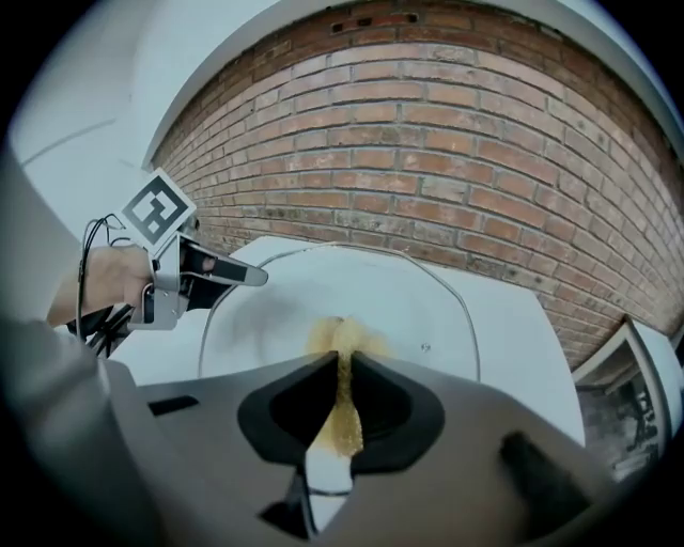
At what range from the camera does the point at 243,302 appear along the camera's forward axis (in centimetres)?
26.9

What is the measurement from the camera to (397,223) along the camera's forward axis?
442 millimetres

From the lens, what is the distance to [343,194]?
0.457m

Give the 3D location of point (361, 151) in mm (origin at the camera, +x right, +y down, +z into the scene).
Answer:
(47, -323, 368)

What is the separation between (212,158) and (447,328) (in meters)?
1.122

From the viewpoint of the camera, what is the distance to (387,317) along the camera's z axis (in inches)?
9.50

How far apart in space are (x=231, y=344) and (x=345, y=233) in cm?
44.0

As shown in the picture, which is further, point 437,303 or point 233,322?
point 437,303

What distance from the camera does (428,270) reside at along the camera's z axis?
1.092 ft

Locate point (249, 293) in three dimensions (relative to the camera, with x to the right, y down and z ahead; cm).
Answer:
(-18.6, 4.1, 28.9)

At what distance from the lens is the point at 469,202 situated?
32.8 cm

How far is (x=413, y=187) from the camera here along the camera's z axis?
1.218 ft

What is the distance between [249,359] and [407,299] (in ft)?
0.868

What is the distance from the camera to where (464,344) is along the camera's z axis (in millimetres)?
195

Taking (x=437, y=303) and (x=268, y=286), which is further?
(x=268, y=286)

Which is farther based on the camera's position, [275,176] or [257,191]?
[257,191]

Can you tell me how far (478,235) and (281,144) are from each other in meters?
0.662

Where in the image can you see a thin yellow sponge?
(345, 418)
